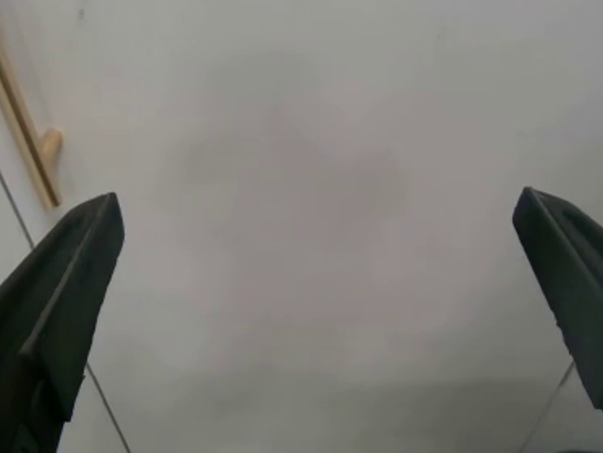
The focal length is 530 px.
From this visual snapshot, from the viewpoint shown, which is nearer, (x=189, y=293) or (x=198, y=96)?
(x=198, y=96)

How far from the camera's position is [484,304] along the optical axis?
38.6 centimetres

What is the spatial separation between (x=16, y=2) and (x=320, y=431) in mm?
442

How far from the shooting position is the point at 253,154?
0.29 m

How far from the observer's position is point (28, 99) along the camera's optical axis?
25.5cm

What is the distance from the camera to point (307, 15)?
0.775 feet

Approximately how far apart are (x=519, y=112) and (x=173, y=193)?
0.20 m

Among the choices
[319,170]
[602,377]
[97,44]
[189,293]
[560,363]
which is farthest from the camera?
[560,363]

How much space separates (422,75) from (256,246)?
14.5cm

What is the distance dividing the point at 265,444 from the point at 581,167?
39.4 centimetres

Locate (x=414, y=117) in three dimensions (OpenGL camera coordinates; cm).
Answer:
(5.9, 5.8, -27.6)

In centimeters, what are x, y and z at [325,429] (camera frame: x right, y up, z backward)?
(2.4, -20.0, -51.1)

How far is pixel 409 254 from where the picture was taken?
1.136 feet

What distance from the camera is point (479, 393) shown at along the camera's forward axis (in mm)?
475

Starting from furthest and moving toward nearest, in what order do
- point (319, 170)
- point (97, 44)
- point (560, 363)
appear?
point (560, 363) → point (319, 170) → point (97, 44)

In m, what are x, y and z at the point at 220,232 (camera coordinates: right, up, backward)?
(-0.050, -0.003, -0.324)

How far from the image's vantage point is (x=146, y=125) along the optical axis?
0.885ft

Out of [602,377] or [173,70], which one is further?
[173,70]

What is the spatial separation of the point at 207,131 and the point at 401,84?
0.10 meters

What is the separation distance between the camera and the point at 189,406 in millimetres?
469

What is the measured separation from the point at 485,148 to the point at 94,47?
209 millimetres

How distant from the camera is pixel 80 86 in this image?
0.25 metres

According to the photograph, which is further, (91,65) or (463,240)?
(463,240)
